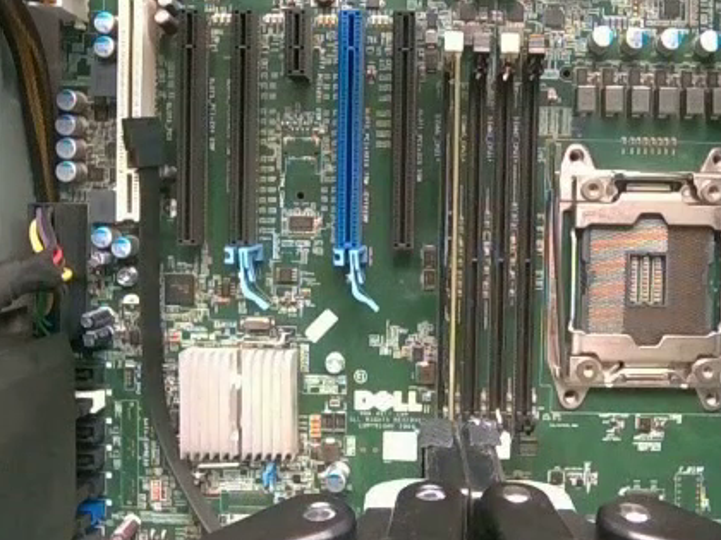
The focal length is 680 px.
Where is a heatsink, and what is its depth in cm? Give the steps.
Position in the image: (239, 391)
Opposite edges: (181, 403), (297, 403)
Apparent size = 297 − 181 = 116 px
Real size ≈ 4.4 cm
Distance from the camera = focal length × real size / apparent size = 680 × 4.4 / 116 = 25.8 cm
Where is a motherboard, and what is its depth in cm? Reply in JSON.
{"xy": [502, 66], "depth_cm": 25.2}
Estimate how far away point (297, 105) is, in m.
0.26
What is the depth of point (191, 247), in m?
0.27
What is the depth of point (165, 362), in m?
0.27
